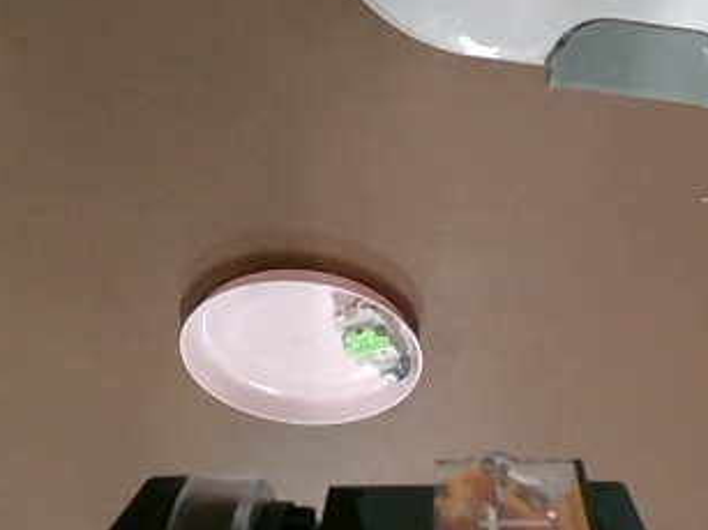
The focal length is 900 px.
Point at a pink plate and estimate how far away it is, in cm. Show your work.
Pixel: (261, 342)
Edge pixels: (181, 346), (418, 346)
Apparent size = 418 − 181 = 237 px
True size ≈ 18.0 cm
Distance = focal length × true size ÷ apparent size = 900 × 18.0 ÷ 237 = 68.4 cm
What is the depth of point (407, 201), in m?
0.582
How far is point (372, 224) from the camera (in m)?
0.599
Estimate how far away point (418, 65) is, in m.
0.505
